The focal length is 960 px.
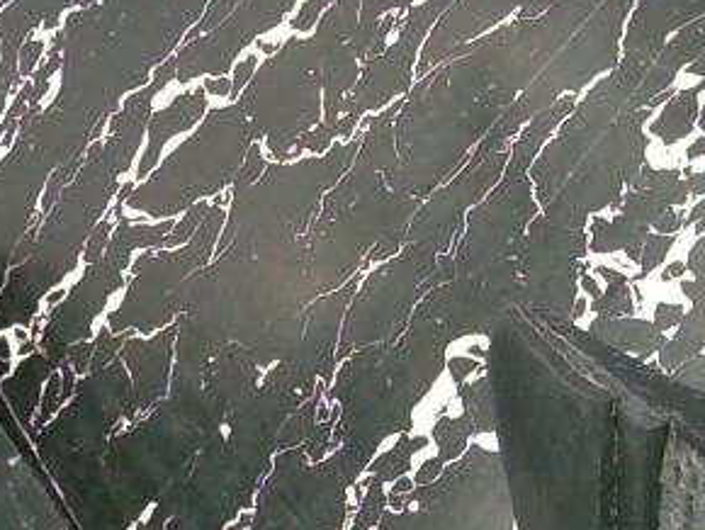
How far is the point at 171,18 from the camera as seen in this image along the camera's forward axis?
50.6 centimetres

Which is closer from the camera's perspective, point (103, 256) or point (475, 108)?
point (475, 108)

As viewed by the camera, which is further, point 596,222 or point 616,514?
point 596,222

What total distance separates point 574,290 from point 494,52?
0.109 m

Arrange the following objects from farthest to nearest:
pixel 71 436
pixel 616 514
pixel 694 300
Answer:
pixel 71 436 → pixel 694 300 → pixel 616 514

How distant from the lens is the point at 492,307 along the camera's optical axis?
397mm

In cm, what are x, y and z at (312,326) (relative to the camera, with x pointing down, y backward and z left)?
(2.8, -43.4, 1.9)

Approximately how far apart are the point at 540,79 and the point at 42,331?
293 mm

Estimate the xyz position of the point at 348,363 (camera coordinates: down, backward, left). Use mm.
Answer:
(42, -422, 2)

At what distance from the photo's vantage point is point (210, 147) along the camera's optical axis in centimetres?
47.8

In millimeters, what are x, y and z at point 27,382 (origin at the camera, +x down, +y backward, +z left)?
(64, -509, 177)

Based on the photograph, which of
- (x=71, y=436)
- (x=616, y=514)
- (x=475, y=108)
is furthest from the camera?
(x=71, y=436)

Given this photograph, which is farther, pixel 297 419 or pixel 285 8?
pixel 285 8

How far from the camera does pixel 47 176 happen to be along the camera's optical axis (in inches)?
20.87

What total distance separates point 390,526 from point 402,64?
0.201m

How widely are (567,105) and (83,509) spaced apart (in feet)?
0.990

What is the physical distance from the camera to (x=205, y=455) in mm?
449

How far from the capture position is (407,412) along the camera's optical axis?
40.6 cm

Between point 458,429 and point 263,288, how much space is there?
114 mm

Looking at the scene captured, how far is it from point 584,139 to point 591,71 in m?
0.028

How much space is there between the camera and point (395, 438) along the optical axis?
40.6cm

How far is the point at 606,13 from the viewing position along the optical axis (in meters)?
0.395

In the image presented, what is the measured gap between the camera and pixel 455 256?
40.8 centimetres
